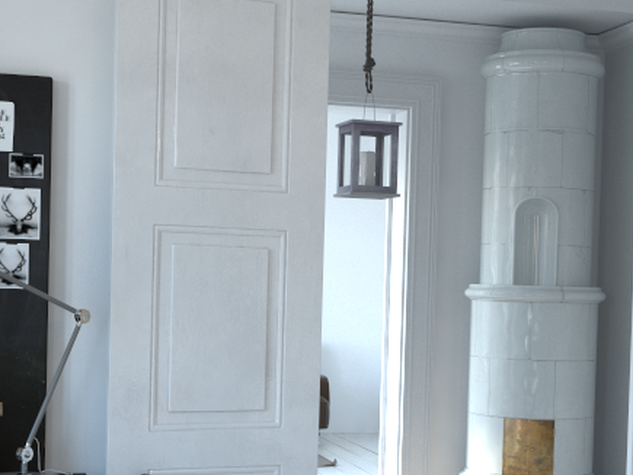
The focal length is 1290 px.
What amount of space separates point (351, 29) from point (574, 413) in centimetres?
244

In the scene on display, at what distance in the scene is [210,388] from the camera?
3840 millimetres

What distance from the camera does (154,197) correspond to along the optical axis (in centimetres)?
379

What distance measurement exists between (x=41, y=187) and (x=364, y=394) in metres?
7.83

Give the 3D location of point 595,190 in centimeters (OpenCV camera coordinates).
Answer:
(165, -28, 764)

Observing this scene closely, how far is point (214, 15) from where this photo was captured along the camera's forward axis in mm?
3872

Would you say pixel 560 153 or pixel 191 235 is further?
pixel 560 153

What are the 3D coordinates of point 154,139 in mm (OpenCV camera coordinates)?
(-469, -283, 3791)

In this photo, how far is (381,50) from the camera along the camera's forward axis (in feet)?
24.0

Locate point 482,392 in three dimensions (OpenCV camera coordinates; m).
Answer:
(0.91, 0.85, 7.02)

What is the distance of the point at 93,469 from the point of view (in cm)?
388

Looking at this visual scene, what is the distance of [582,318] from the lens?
694 centimetres

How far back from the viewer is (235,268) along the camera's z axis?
3880 millimetres

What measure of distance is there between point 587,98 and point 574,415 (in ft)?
5.65

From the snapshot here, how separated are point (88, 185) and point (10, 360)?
1.86ft

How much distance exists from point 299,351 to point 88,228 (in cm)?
74

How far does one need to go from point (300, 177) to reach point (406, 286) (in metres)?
3.38

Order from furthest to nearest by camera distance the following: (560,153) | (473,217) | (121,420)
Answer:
1. (473,217)
2. (560,153)
3. (121,420)

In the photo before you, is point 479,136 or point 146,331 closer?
point 146,331

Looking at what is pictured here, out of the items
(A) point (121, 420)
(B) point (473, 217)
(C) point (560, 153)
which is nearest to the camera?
(A) point (121, 420)

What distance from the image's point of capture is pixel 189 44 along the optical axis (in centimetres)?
384

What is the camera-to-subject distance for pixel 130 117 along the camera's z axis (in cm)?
376

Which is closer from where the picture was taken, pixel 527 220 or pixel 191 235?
pixel 191 235
